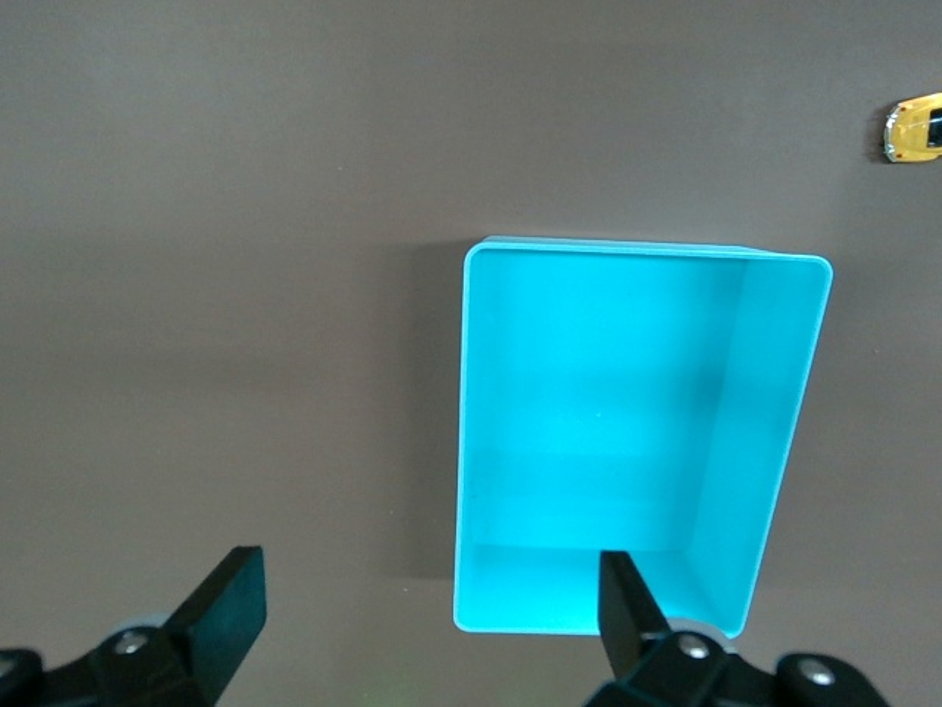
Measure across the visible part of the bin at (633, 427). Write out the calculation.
Physical span ≈ 26.4 cm
Edges: (460, 433), (791, 445)
Apparent span = √((791 − 460)² + (445 − 433)²) = 331 px
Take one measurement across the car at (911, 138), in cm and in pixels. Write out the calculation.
Physical span ≈ 4.5 cm
Edges: (911, 99), (911, 162)
Apparent span = 162 − 99 = 63 px
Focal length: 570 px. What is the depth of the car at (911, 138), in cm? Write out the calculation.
Distance = focal length × physical span / apparent span = 570 × 4.5 / 63 = 40.7 cm
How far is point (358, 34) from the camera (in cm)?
41.4
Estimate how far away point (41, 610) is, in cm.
58.7
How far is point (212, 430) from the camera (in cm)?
51.8
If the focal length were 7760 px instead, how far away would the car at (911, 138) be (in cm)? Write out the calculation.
Distance = focal length × physical span / apparent span = 7760 × 4.5 / 63 = 554.3 cm
